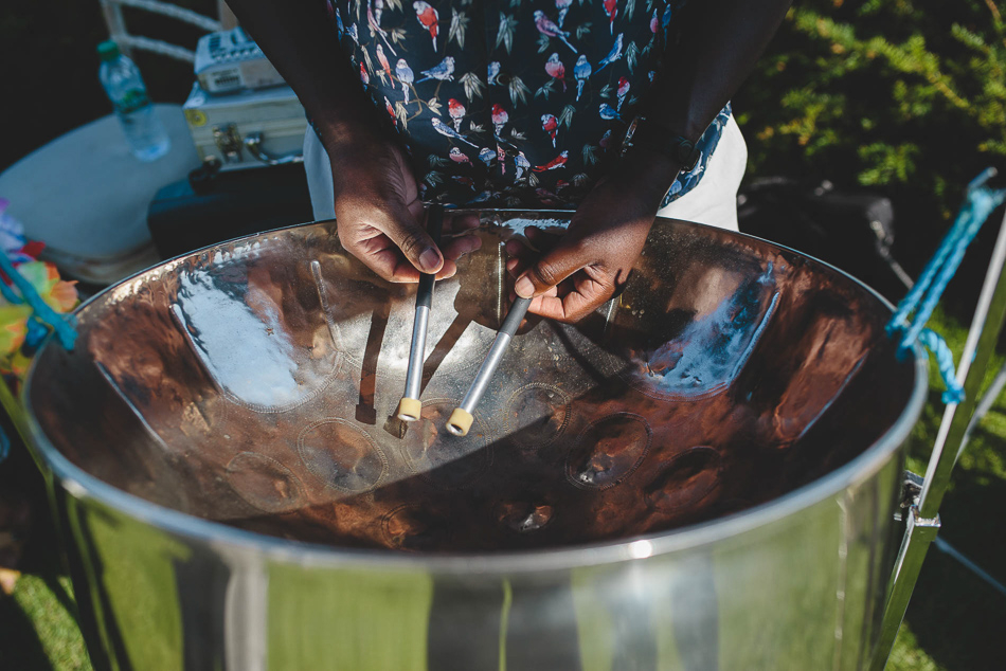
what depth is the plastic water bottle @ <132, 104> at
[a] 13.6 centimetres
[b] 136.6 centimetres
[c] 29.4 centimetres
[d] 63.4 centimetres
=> b
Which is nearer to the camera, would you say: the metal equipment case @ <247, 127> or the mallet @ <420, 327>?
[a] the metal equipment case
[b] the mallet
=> b
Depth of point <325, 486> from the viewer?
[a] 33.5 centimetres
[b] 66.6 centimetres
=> b
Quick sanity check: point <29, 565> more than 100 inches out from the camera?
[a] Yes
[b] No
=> b
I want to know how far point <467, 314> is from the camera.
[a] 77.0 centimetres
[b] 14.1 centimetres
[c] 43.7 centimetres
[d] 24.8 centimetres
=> a
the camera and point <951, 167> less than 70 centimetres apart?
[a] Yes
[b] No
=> b
